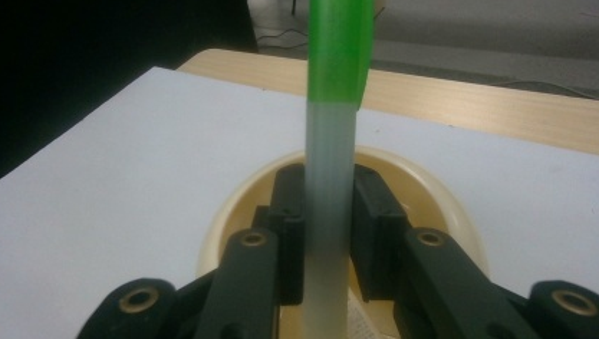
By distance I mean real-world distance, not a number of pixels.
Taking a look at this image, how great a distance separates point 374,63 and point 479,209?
1517mm

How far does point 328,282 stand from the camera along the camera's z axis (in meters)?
0.085

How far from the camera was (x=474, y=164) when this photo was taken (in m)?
0.238

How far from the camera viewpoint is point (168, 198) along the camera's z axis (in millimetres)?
269

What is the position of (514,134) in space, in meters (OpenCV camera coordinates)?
(0.193, -0.031, 0.279)

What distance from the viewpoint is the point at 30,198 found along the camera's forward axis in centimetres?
29.9

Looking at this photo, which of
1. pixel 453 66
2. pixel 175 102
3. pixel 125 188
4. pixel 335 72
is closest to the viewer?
pixel 335 72

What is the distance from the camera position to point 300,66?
1.370ft

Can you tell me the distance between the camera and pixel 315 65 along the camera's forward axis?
7.9 cm

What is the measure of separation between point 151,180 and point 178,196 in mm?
40

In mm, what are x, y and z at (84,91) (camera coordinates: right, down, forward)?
(-313, -114, 447)

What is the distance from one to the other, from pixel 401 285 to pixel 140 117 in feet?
1.215

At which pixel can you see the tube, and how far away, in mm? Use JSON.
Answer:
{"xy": [331, 190], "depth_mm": 84}

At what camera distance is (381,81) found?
0.366 meters

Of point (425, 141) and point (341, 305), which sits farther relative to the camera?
point (425, 141)

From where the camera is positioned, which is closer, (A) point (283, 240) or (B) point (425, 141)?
(A) point (283, 240)

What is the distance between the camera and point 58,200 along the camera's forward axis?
29.2cm

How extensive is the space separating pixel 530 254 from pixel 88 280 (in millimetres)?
298
